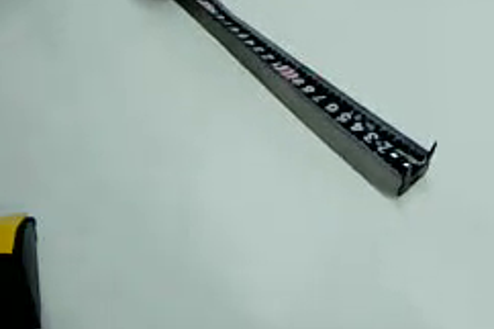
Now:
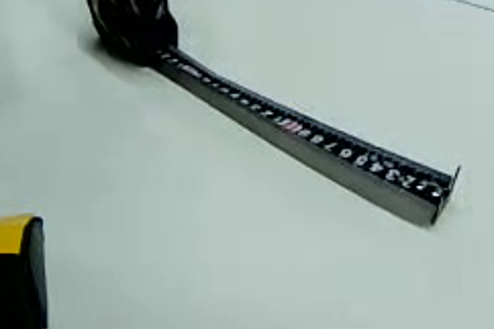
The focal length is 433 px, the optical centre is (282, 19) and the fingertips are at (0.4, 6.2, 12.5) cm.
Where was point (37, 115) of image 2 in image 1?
[62, 35]
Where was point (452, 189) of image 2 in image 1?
[426, 164]
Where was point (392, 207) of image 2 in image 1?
[364, 170]
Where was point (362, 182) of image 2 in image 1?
[340, 140]
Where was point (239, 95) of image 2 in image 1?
[247, 35]
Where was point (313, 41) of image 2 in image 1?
out of view
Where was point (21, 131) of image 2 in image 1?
[45, 50]
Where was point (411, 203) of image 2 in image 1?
[381, 169]
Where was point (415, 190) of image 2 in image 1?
[388, 157]
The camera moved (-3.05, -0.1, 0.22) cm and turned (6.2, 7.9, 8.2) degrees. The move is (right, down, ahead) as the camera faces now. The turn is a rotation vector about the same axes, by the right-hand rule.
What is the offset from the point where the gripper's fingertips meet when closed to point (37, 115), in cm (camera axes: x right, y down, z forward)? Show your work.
Match in image 1: (62, 35)
Lens distortion: too large to triangulate
Estimated depth ~ 27.4 cm
Right of the camera ~ -17.8 cm
Down from the camera ~ 7.0 cm
Offset = (right, down, depth) - fingertips = (-17.8, 7.0, 27.4) - (0.4, 6.2, 12.5) = (-18.2, 0.8, 14.9) cm
Would the fingertips close on that exact spot? no
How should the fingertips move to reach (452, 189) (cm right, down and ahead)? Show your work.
Match in image 1: (426, 164)
Lens distortion: too large to triangulate
Estimated depth ~ 19.8 cm
Right of the camera ~ 8.7 cm
Down from the camera ~ 8.7 cm
Offset = (right, down, depth) - fingertips = (8.7, 8.7, 19.8) - (0.4, 6.2, 12.5) = (8.3, 2.5, 7.3) cm
Would the fingertips close on that exact spot? no
